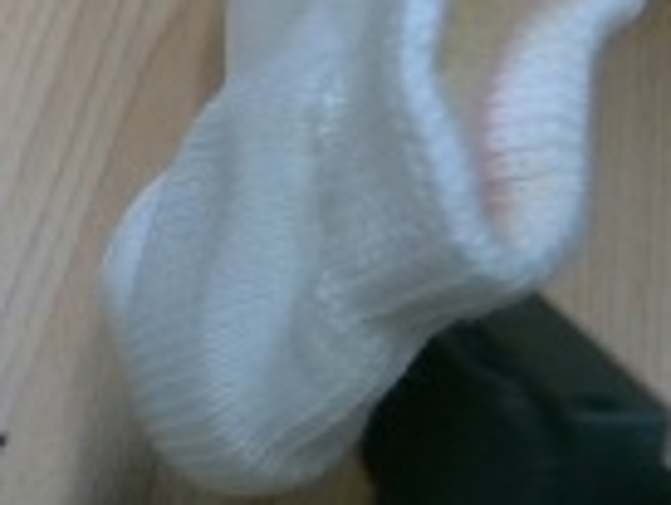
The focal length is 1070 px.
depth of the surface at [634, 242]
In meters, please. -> 0.132 meters
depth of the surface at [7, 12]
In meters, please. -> 0.150 meters
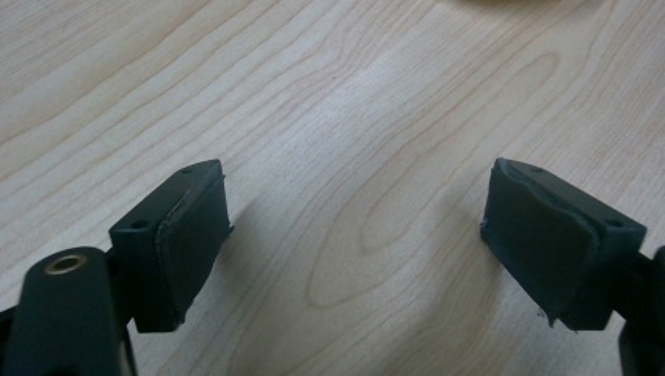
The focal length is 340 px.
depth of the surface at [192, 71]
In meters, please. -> 0.127 meters
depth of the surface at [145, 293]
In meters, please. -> 0.065 meters
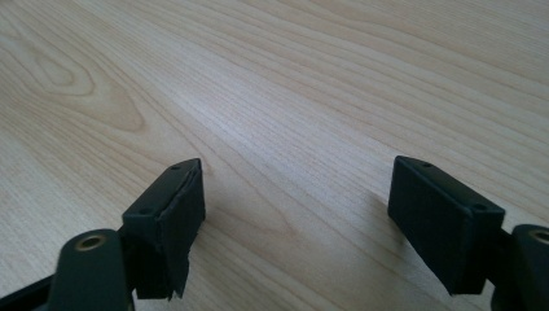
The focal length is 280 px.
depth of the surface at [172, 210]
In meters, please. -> 0.067 meters
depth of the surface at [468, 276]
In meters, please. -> 0.065 meters
